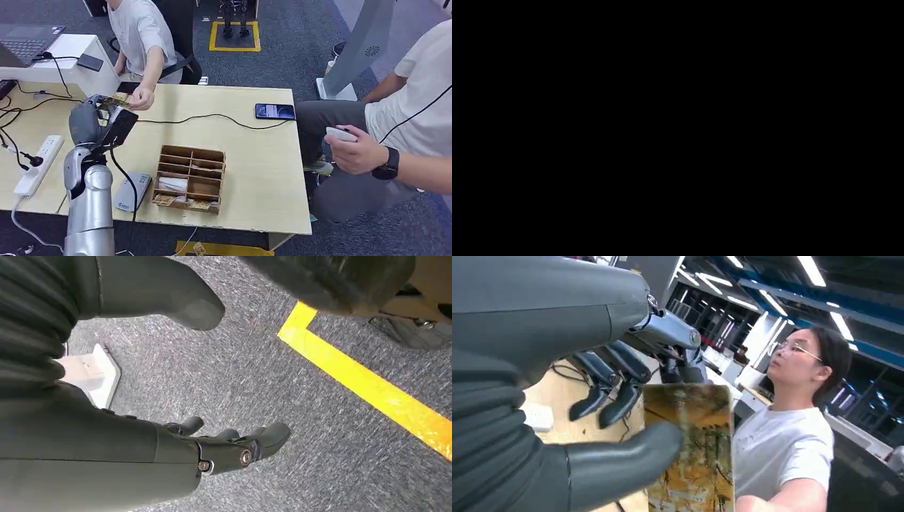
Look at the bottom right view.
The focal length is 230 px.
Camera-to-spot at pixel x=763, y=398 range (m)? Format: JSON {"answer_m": 2.513}
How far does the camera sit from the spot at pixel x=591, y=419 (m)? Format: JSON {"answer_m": 0.543}
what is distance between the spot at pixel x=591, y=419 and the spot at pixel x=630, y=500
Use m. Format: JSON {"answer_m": 0.225}
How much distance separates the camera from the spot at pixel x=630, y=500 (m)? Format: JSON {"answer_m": 0.403}
